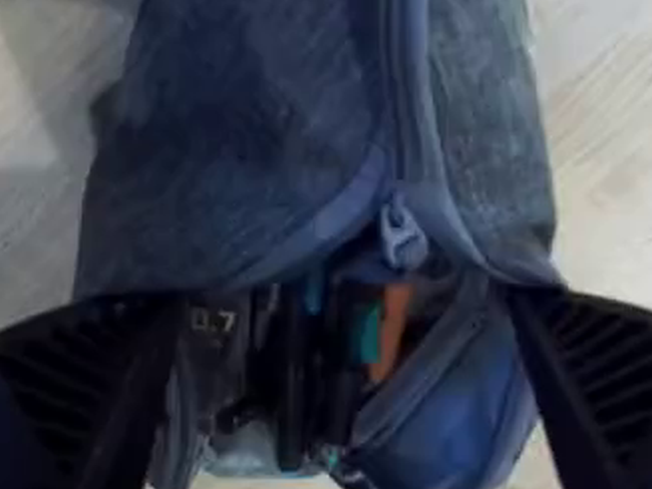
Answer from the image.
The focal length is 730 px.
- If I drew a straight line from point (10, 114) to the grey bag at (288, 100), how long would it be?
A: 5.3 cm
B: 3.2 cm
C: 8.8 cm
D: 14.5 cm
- C
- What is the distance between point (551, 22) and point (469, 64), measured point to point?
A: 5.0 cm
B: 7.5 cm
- B
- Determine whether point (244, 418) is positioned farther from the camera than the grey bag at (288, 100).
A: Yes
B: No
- A
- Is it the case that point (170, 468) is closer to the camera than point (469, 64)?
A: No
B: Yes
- A
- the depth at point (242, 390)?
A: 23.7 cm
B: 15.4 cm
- A
